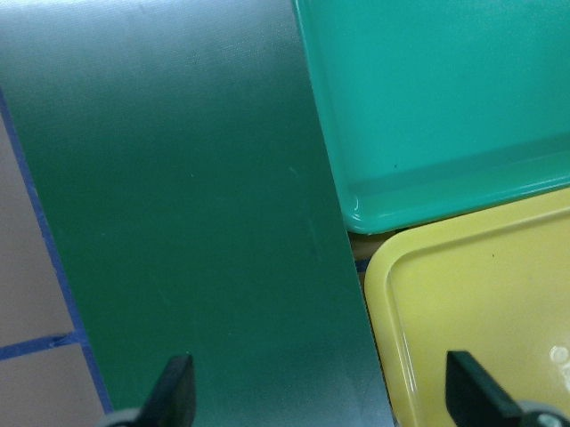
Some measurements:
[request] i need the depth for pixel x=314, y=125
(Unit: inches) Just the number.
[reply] 8.4
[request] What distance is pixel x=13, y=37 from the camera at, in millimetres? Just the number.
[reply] 200
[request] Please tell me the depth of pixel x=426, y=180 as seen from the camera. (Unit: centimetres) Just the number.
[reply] 28.8
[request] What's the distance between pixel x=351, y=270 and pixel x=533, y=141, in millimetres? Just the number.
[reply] 171
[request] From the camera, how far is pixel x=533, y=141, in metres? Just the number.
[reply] 0.288
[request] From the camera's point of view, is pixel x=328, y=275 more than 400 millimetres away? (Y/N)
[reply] N
